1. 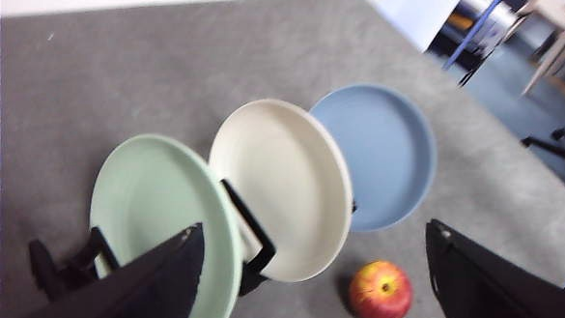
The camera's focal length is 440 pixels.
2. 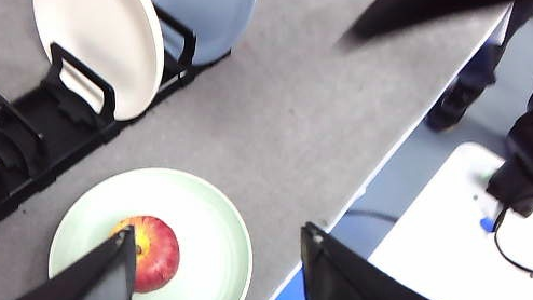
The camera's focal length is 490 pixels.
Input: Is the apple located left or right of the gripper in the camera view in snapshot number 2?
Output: Left.
